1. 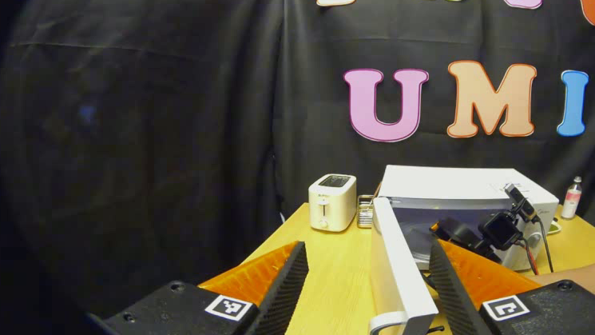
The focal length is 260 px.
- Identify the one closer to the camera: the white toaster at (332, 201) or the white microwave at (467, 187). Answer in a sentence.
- Out of the white toaster at (332, 201) and the white microwave at (467, 187), closest to the camera is the white microwave.
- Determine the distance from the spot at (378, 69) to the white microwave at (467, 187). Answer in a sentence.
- The distance of the spot at (378, 69) from the white microwave at (467, 187) is about 59.3 cm.
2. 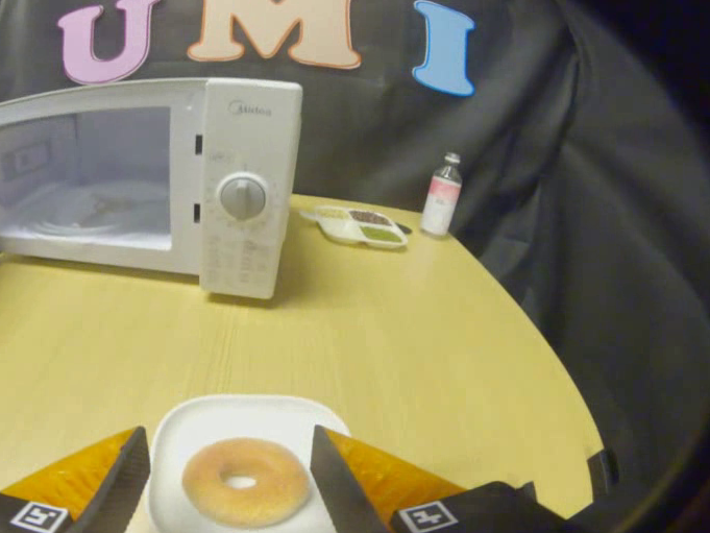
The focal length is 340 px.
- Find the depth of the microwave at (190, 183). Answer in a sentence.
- The camera is separated from the microwave at (190, 183) by 29.5 cm.
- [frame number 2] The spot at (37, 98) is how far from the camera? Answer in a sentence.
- The spot at (37, 98) has a depth from the camera of 19.0 cm.
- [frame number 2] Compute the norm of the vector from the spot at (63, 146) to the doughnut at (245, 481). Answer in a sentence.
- As the crow flies, the spot at (63, 146) to the doughnut at (245, 481) is 61.4 cm.
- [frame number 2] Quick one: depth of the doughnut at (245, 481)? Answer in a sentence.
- The distance from the camera to the doughnut at (245, 481) is 16.4 cm.
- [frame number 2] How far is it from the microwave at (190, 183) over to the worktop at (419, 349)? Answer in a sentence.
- The segment joining the microwave at (190, 183) and the worktop at (419, 349) has a length of 31.1 cm.
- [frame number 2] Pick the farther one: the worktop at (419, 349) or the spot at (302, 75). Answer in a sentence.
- Of the worktop at (419, 349) and the spot at (302, 75), the one farther from the camera is the spot at (302, 75).
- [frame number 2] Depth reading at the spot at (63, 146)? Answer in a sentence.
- The distance from the camera to the spot at (63, 146) comes out to 37.2 cm.
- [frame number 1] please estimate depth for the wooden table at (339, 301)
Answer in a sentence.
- Seen from the camera, the wooden table at (339, 301) lies at a depth of 46.5 cm.
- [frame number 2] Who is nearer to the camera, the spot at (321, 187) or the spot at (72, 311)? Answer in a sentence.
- In the depth comparison of the spot at (321, 187) and the spot at (72, 311), the closer one is the spot at (72, 311).
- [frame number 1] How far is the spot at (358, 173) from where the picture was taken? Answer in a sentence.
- The distance from the camera to the spot at (358, 173) is 97.0 cm.
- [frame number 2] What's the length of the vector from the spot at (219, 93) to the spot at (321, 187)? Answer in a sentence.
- distance from the spot at (219, 93) to the spot at (321, 187) is roughly 55.5 cm
